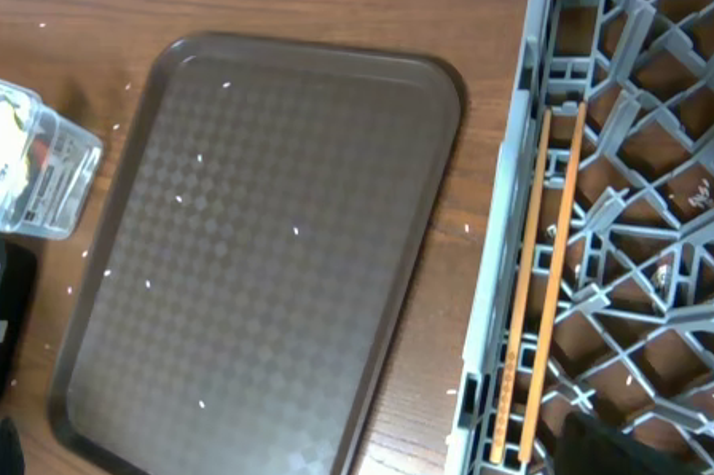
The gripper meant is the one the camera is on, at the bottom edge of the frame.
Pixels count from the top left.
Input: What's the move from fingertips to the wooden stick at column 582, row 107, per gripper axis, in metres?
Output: 0.19 m to the right, then 0.03 m up, then 0.29 m forward
